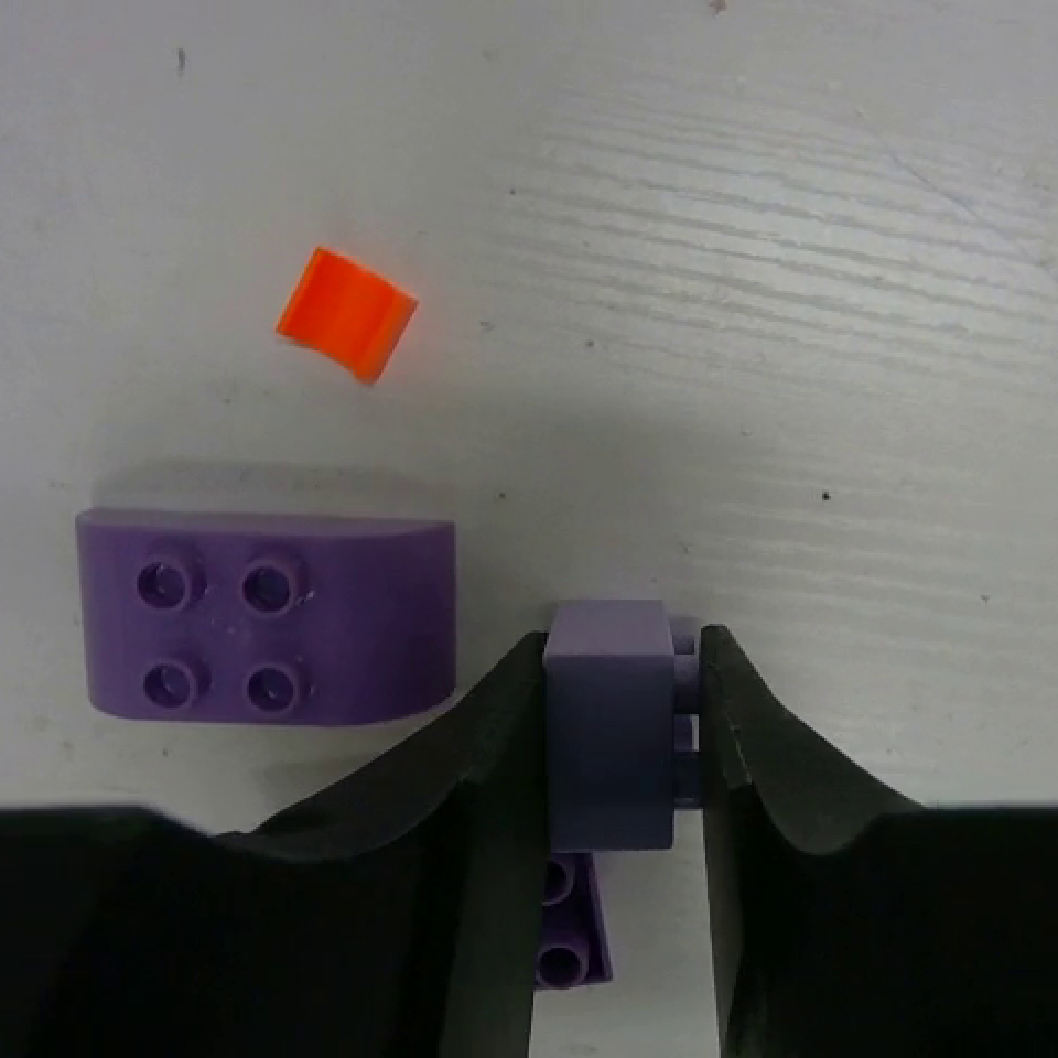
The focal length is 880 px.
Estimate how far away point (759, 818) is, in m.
0.071
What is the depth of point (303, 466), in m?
0.150
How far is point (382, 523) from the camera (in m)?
0.147
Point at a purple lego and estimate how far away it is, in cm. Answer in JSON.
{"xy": [571, 959], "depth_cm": 14.6}
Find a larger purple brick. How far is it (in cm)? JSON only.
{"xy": [223, 618], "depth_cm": 13.5}
